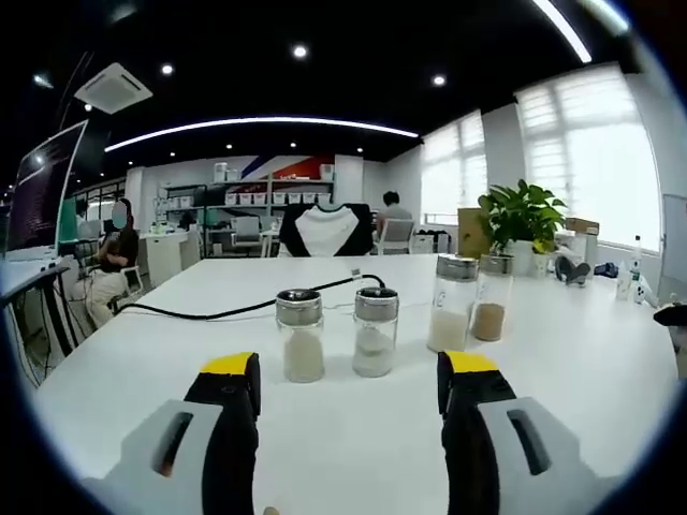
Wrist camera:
Q: quick check: the point at (x=175, y=322) or the point at (x=405, y=262) closer to cam?
A: Comparing how far the point at (x=175, y=322) and the point at (x=405, y=262) are from the camera, the nearer is the point at (x=175, y=322).
Q: quick check: the point at (x=362, y=147) or the point at (x=335, y=358) closer to cam?
A: Comparing how far the point at (x=362, y=147) and the point at (x=335, y=358) are from the camera, the nearer is the point at (x=335, y=358).
Q: quick check: the point at (x=292, y=210) or the point at (x=474, y=122) closer to cam?
A: Comparing how far the point at (x=292, y=210) and the point at (x=474, y=122) are from the camera, the nearer is the point at (x=292, y=210).
